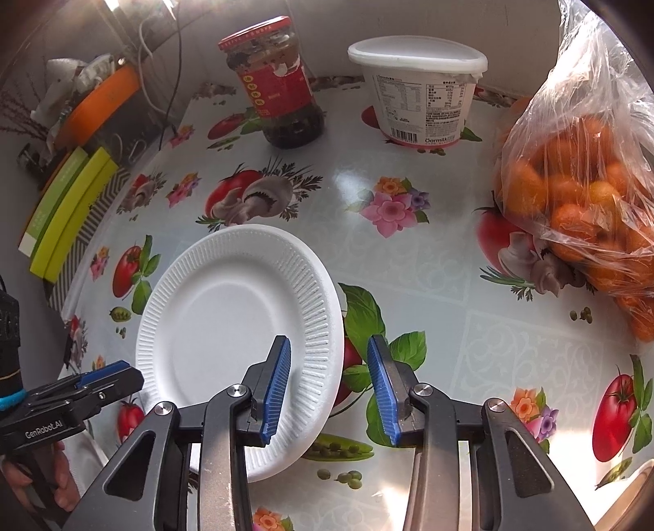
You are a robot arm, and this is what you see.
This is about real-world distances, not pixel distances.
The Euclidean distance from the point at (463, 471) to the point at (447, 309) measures 9.8 cm.
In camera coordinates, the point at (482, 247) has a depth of 14.3 cm.
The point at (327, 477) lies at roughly 11.0 cm from the camera.
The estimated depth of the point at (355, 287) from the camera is 15.4 cm.
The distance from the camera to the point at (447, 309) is 13.4 cm.
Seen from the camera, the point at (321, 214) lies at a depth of 18.5 cm.
